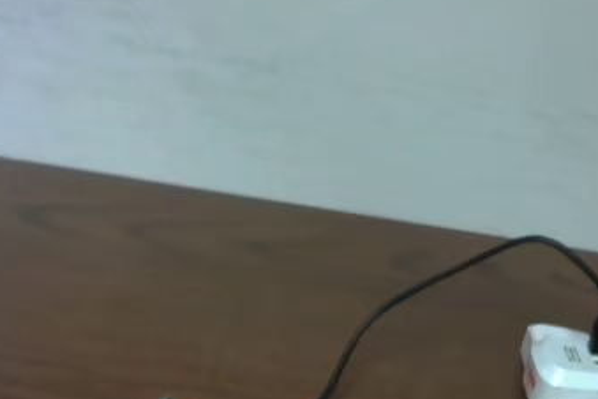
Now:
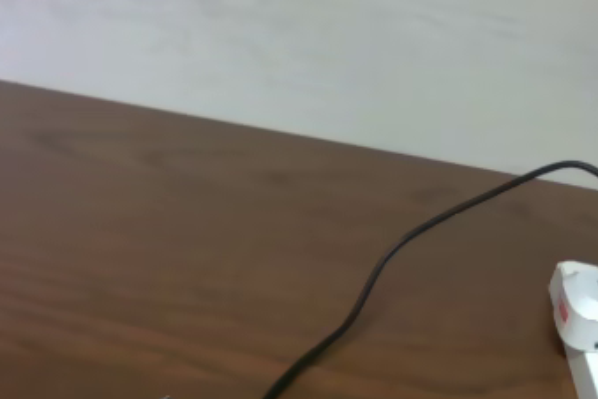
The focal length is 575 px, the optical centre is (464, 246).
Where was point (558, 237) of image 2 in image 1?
[530, 297]
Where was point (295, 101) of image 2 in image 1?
[275, 170]
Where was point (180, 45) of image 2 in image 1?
[164, 119]
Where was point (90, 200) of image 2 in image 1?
[75, 277]
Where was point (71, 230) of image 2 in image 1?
[55, 308]
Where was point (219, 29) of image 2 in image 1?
[202, 104]
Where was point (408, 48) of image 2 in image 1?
[383, 119]
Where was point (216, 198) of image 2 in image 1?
[198, 270]
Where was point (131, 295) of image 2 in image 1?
[114, 374]
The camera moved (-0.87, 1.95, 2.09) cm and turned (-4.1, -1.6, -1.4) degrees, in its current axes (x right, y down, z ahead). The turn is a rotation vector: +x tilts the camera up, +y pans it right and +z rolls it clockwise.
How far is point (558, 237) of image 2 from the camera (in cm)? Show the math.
In image 1: (530, 297)
Lens distortion: small
Without the rotation = (530, 297) rotated by (4.1, 1.6, 1.4) degrees = (545, 258)
Shift in y = 258 - 237 = 21 px
Pixels from centre = 258 - 246 = 12 px
Depth = (focal length × move down - pixels from centre × move ahead) / shift = (575 × 1.95 - 12 × 2.09) / 21 = (1121.25 - 25.08) / 21 = 1096.17 / 21 = 52.2 cm
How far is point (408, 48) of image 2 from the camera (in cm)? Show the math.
In image 1: (383, 119)
Lens distortion: small
Without the rotation = (383, 119) rotated by (4.1, 1.6, 1.4) degrees = (402, 74)
Shift in y = 74 - 48 = 26 px
Pixels from centre = 74 - 246 = -172 px
Depth = (focal length × move down - pixels from centre × move ahead) / shift = (575 × 1.95 - (-172) × 2.09) / 26 = (1121.25 - (-359.48)) / 26 = 1480.73 / 26 = 57.0 cm
